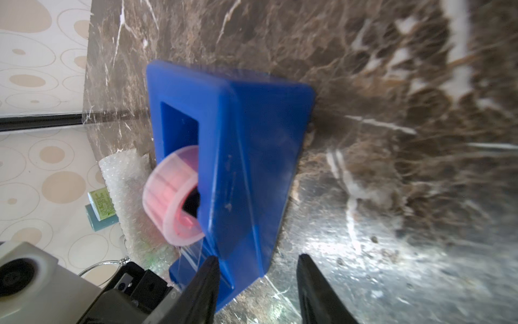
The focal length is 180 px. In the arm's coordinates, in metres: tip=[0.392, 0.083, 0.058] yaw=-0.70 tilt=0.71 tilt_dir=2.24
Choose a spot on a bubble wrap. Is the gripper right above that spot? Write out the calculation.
Bubble wrap: pixel (125, 168)
Going straight down, the gripper lands at: (302, 219)
Gap right in the picture: about -0.262 m
Gap up in the picture: about -0.018 m, ignoring height (the point only appears above the landing spot because of the viewpoint)
Picture right, in the arm's axes = (cos(yaw), sin(yaw)) = (cos(-0.70), sin(-0.70)) = (0.765, -0.644)
Picture up, in the arm's axes = (-sin(yaw), cos(yaw)) = (0.644, 0.765)
Move = gap right * picture right + gap up * picture up = -0.262 * (0.765, -0.644) + (-0.018) * (0.644, 0.765) = (-0.212, 0.155) m
New position = tip + move = (0.392, 0.083) + (-0.212, 0.155) = (0.180, 0.238) m
Distance to move = sqrt((-0.212)^2 + 0.155^2) = 0.263 m
Lined up (within 0.02 m)? 0.263 >= 0.02, so no
